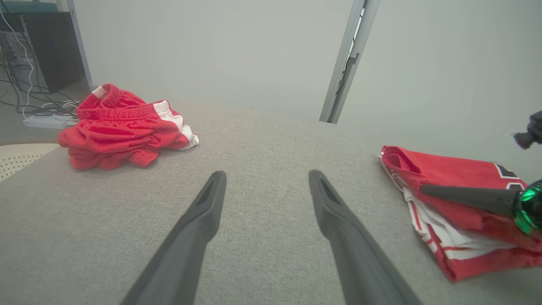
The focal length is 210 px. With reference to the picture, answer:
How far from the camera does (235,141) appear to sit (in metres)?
0.33

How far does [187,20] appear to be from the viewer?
2.210ft

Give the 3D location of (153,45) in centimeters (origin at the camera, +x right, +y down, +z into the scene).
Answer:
(-43.0, -42.5, 73.0)

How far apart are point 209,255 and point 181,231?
12.8 cm

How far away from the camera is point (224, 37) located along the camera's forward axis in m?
0.69

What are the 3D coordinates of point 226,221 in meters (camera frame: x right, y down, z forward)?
(-0.045, 0.060, 0.208)

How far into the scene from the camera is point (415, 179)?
0.26 m

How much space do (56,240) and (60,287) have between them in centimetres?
4.7

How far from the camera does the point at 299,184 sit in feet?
0.86

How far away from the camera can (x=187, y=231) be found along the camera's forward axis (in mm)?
70

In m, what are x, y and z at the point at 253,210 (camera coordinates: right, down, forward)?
(-0.020, 0.052, 0.222)

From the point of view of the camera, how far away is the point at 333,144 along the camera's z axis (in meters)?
0.37

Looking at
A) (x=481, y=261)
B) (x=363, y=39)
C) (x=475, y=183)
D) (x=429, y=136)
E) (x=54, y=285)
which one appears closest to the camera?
(x=54, y=285)

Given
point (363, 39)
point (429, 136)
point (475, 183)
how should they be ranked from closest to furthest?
point (475, 183), point (363, 39), point (429, 136)

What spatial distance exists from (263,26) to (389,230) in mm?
688

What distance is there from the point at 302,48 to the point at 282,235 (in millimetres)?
656

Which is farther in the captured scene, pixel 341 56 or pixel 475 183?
pixel 341 56

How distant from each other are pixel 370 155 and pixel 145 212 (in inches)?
13.28

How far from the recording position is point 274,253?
0.19 meters

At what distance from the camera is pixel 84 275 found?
15.5 cm

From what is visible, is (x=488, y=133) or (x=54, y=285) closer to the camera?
(x=54, y=285)

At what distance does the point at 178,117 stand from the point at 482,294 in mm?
396

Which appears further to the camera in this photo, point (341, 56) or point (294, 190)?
point (341, 56)
